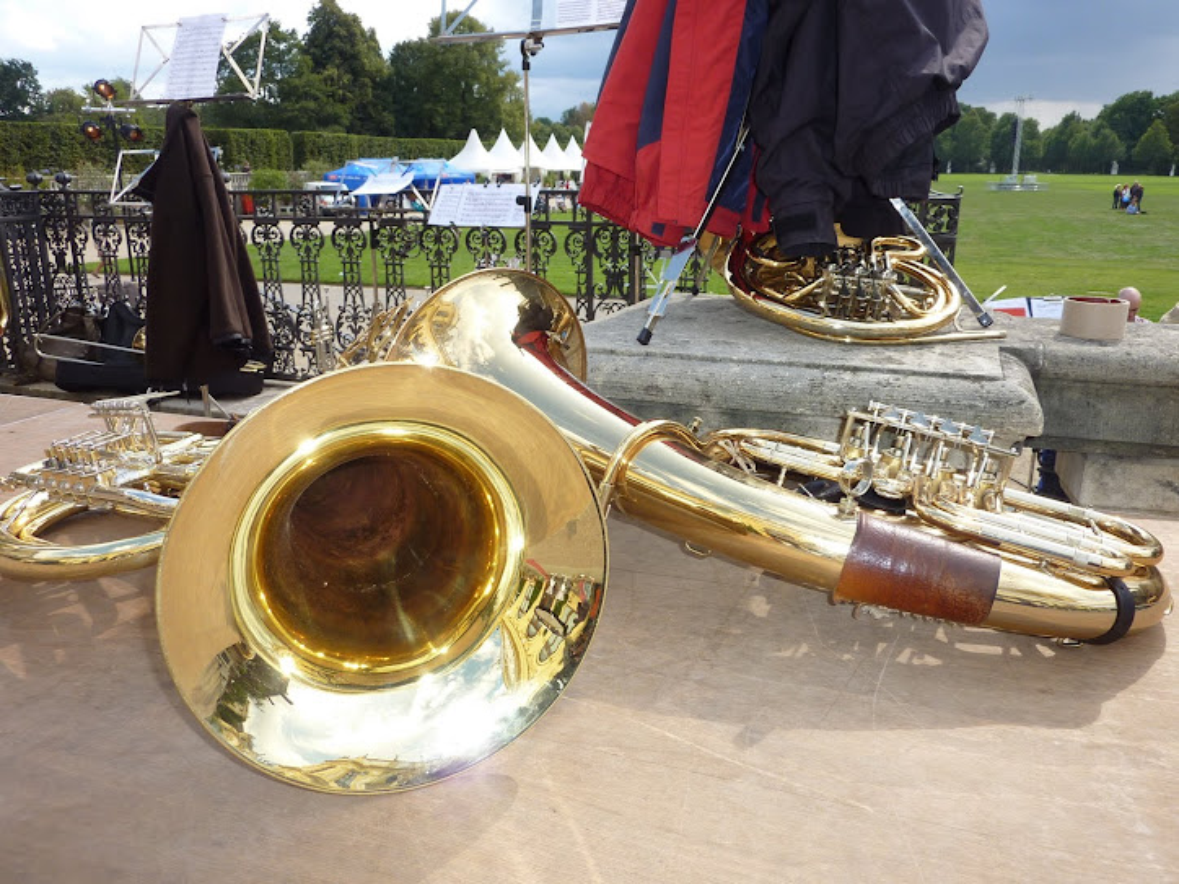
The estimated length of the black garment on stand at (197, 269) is 2.3 feet.
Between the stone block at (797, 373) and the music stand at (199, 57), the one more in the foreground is the stone block.
